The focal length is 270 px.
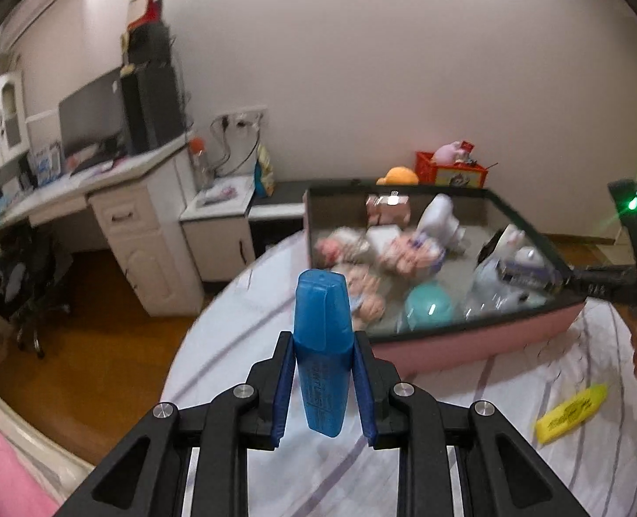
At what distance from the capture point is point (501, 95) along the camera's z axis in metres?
1.02

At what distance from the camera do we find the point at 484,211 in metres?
0.35

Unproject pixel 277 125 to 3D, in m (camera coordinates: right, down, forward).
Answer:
(-0.192, -0.627, 1.158)

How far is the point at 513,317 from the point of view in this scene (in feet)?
0.53

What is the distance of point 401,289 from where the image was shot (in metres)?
0.24

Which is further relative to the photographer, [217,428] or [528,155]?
[528,155]

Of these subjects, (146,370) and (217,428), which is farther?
(146,370)

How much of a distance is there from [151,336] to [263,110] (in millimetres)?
1168

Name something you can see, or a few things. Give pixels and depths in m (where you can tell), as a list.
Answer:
- white desk [64, 192]
- yellow highlighter [572, 415]
- blue highlighter [324, 332]: 0.096 m
- storage box [480, 345]: 0.175 m

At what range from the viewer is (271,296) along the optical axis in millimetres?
261

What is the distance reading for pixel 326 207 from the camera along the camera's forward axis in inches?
13.53

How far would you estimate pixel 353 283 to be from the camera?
0.710ft

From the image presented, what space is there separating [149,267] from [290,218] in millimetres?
627

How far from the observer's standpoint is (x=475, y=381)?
6.85 inches

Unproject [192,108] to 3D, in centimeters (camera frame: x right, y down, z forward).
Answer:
(-60.4, -73.3, 106.0)

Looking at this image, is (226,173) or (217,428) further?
(226,173)

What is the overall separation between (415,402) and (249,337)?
17.9 centimetres

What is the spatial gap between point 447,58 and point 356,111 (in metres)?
0.57
